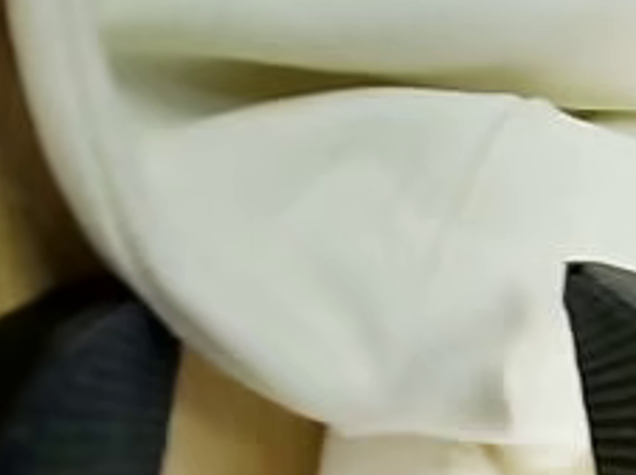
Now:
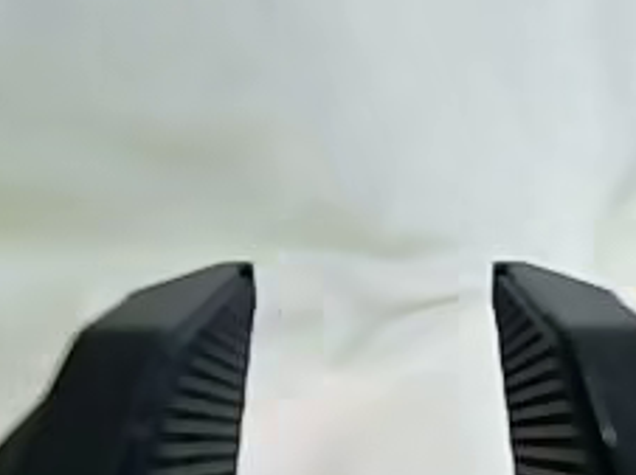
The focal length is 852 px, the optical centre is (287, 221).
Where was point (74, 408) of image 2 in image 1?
on the gripper
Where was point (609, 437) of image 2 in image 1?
on the gripper
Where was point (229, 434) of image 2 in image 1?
on the gripper
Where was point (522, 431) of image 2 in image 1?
on the gripper
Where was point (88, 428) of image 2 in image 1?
on the gripper
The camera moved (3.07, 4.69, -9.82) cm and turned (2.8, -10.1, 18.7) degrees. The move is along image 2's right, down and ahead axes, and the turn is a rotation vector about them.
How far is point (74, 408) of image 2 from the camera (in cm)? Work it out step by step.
Same point in image 1: it moves with the camera, so can't triangulate
Depth ~ 6.7 cm
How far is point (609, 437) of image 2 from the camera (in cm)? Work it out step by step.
Same point in image 1: it moves with the camera, so can't triangulate
Depth ~ 6.4 cm
